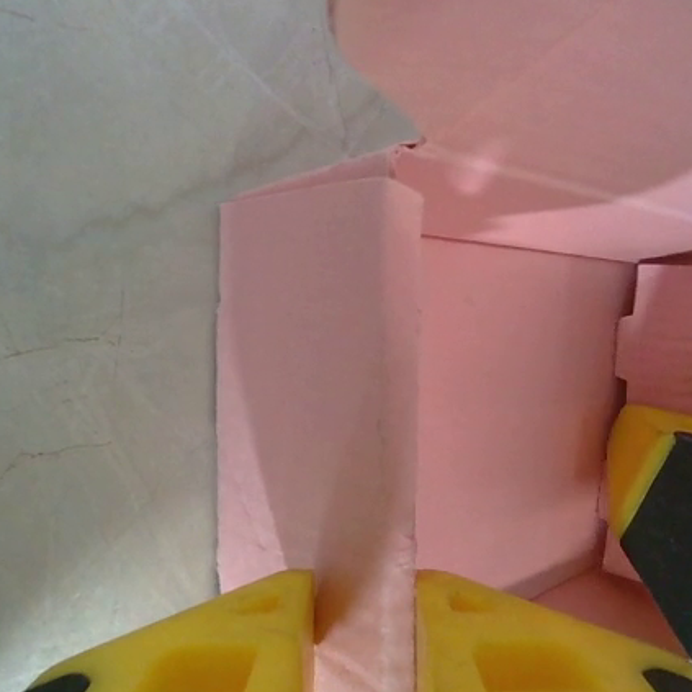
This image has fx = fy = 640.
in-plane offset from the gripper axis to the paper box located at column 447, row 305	right by 2.0 cm, up by 2.0 cm
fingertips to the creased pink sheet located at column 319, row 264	left by 0.6 cm, up by 4.6 cm, forward by 1.8 cm
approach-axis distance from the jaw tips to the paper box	7.0 cm
